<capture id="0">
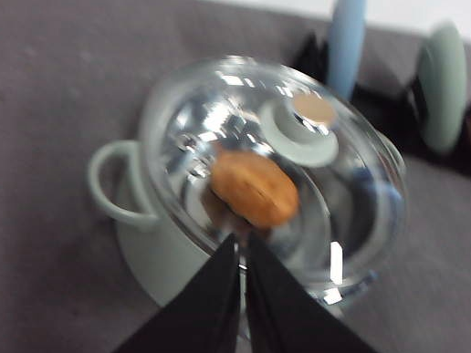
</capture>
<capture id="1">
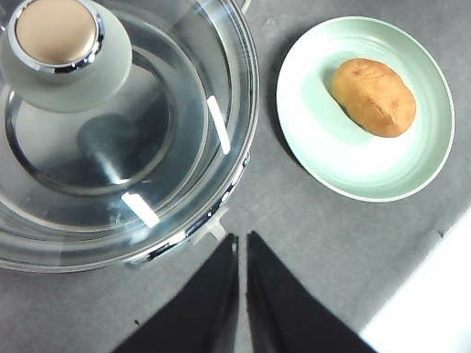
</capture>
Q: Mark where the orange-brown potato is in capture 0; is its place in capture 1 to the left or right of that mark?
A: right
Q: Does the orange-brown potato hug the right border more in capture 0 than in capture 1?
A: no
